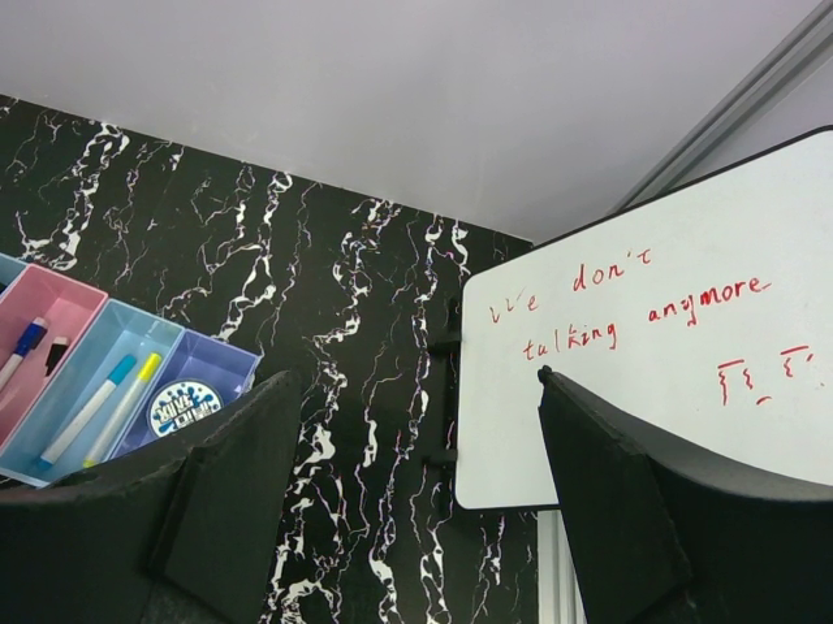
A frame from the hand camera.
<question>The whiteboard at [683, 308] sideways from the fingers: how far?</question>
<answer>Right by 24 cm</answer>
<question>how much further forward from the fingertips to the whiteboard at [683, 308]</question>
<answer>22 cm</answer>
